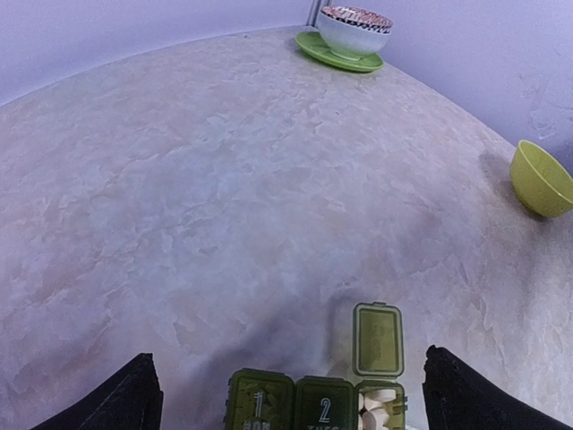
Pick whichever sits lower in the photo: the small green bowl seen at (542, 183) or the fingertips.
the fingertips
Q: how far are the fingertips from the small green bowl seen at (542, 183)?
0.343 meters
